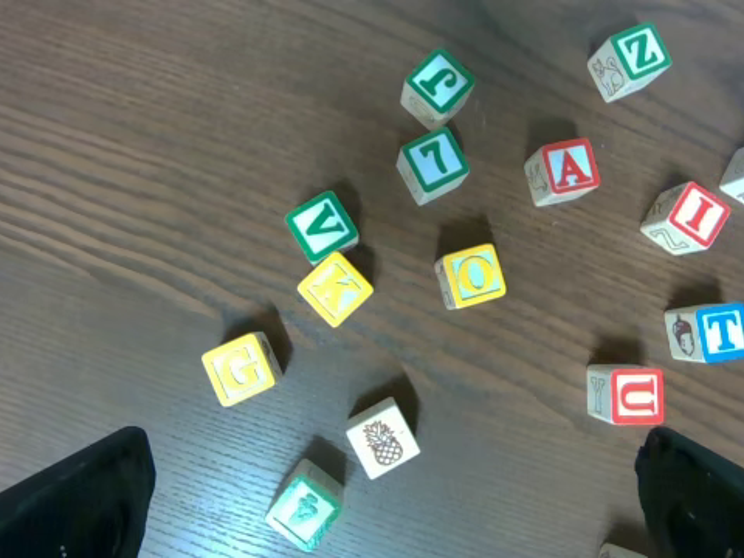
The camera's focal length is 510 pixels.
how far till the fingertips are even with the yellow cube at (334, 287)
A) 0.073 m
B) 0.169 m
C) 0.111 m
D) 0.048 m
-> B
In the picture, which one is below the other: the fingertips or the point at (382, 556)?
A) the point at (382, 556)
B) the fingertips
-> A
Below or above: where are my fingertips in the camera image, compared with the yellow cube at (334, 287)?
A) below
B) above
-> A
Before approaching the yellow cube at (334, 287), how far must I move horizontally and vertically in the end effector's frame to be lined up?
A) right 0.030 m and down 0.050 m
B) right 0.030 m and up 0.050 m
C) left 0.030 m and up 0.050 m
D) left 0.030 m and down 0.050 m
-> D
